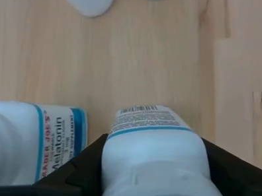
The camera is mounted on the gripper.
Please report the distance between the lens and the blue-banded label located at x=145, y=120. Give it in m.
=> In camera coordinates, the blue-banded label located at x=145, y=120 has a depth of 0.093 m.
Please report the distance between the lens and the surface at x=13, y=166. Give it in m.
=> In camera coordinates, the surface at x=13, y=166 has a depth of 0.085 m.
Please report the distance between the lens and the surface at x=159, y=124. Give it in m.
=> In camera coordinates, the surface at x=159, y=124 has a depth of 0.086 m.
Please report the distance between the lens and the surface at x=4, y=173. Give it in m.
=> In camera coordinates, the surface at x=4, y=173 has a depth of 0.082 m.
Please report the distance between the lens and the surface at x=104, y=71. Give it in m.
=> In camera coordinates, the surface at x=104, y=71 has a depth of 0.157 m.
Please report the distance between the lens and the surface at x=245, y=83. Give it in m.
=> In camera coordinates, the surface at x=245, y=83 has a depth of 0.267 m.
